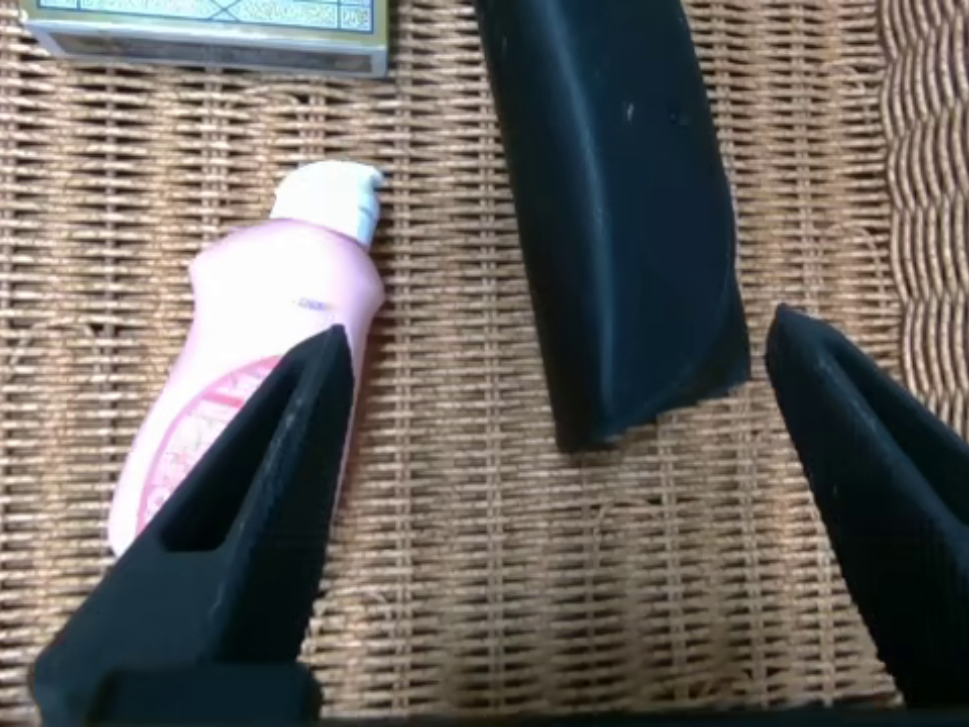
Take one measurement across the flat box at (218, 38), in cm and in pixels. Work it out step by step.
True size ≈ 9.9 cm
Edges: (35, 38), (388, 38)
Apparent size = 388 - 35 = 353 px
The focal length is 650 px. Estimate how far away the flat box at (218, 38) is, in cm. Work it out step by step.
Distance from the camera = focal length × true size / apparent size = 650 × 9.9 / 353 = 18.2 cm
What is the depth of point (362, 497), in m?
0.200
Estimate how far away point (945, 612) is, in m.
0.074
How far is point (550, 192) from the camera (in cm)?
18.3
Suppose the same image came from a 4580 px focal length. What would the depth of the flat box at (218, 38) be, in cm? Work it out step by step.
Distance from the camera = focal length × true size / apparent size = 4580 × 9.9 / 353 = 128.4 cm
